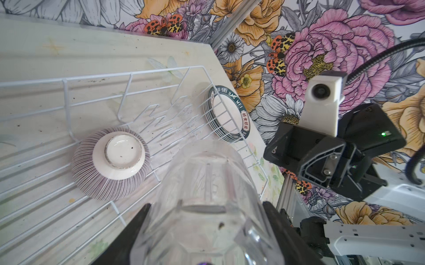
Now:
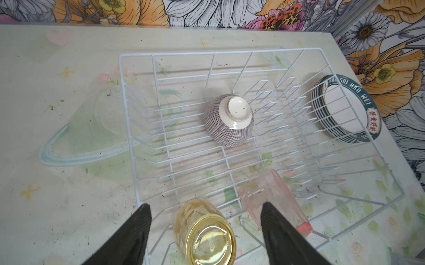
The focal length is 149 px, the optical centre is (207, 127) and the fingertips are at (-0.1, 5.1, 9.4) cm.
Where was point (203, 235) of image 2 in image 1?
out of view
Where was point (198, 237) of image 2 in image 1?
out of view
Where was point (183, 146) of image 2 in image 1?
[36, 229]
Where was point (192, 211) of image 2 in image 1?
out of view
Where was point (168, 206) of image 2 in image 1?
out of view
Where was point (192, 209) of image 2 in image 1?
out of view
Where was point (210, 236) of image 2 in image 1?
out of view
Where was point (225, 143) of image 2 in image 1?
[114, 198]
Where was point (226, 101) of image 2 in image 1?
[103, 145]
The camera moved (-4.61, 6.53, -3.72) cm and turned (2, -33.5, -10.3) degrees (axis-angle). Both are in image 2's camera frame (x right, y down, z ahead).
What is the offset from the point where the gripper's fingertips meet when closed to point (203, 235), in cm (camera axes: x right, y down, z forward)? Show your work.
In image 1: out of view, so can't triangulate
Depth by eye ≈ 17.6 cm
Right of the camera ≈ -0.4 cm
Down from the camera ≈ 12.0 cm
Offset = (right, down, depth) − fingertips = (-0.4, 12.0, 17.6) − (-0.1, 5.1, 9.4) = (-0.3, 6.9, 8.2) cm
If I closed now, would that point be between the fingertips? no
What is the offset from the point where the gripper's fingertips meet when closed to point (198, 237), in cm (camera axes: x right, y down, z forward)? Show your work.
In image 1: out of view, so can't triangulate
Depth by eye ≈ 17.4 cm
Right of the camera ≈ -1.0 cm
Down from the camera ≈ 12.0 cm
Offset = (right, down, depth) − fingertips = (-1.0, 12.0, 17.4) − (-0.1, 5.1, 9.4) = (-0.9, 6.9, 8.0) cm
If I closed now, would that point be between the fingertips? no
